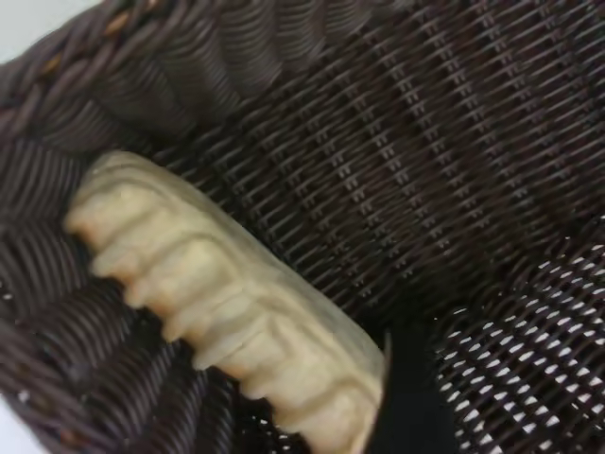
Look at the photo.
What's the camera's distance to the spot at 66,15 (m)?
0.241 m
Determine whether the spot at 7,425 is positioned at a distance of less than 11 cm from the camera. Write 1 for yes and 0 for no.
0
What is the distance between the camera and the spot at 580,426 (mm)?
95 mm
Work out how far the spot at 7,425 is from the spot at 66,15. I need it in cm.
17.7 cm
